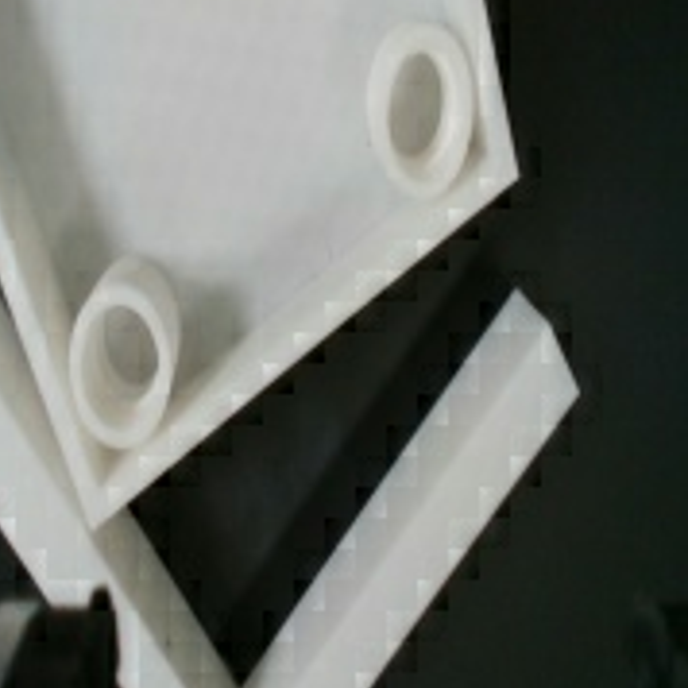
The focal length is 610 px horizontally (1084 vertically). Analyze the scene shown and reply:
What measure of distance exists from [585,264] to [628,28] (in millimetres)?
54

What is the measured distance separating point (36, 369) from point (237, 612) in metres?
0.098

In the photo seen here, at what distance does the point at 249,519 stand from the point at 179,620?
0.035 m

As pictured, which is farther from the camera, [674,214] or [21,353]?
[674,214]

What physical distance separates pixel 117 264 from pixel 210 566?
0.079 meters

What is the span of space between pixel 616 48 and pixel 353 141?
10.6cm

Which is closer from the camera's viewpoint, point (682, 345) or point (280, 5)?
point (280, 5)

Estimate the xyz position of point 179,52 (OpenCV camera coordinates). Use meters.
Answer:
(-0.058, -0.058, 0.215)

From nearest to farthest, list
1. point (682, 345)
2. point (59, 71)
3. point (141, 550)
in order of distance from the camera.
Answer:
point (59, 71) → point (141, 550) → point (682, 345)

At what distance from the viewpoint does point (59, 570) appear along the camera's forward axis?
0.213m

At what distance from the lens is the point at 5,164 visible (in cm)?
20.5

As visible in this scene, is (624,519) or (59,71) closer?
(59,71)

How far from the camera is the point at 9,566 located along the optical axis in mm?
239

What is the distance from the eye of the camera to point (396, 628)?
0.235m

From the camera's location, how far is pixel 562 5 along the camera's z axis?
235 millimetres

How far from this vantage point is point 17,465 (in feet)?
0.674

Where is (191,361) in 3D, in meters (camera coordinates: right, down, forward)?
(-0.059, 0.004, 0.234)

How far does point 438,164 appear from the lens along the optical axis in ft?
0.697

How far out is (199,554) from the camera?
0.816 feet

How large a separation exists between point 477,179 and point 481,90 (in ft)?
0.055

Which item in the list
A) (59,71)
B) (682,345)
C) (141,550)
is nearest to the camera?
(59,71)

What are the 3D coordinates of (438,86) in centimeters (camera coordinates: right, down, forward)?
(3.4, -5.3, 22.1)

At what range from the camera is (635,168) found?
250mm
